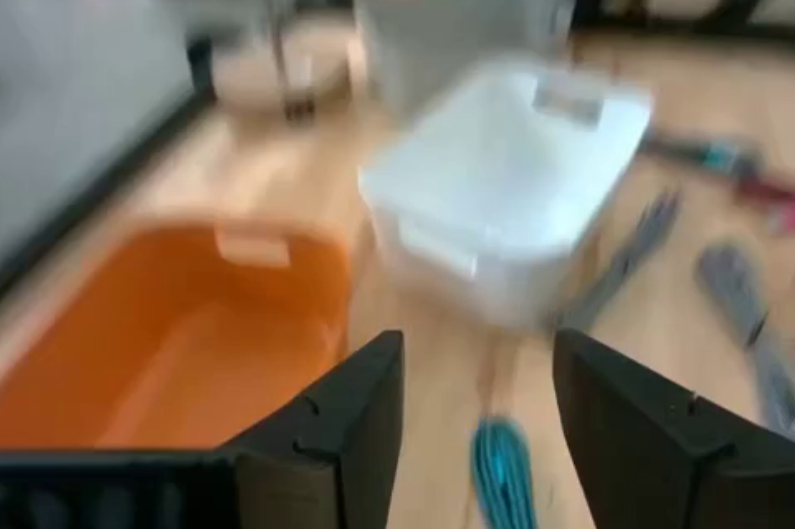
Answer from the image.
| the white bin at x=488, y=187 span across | 13.1cm |
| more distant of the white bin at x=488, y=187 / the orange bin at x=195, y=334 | the white bin |
